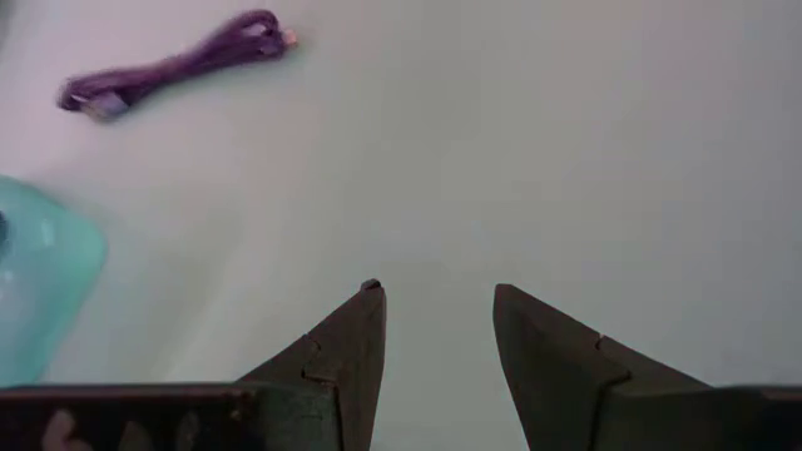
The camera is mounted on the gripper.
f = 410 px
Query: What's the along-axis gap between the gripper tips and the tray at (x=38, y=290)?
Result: 12.8 cm.
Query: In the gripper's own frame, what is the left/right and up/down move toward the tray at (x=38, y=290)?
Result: Left: 24.2 cm, down: 6.7 cm.
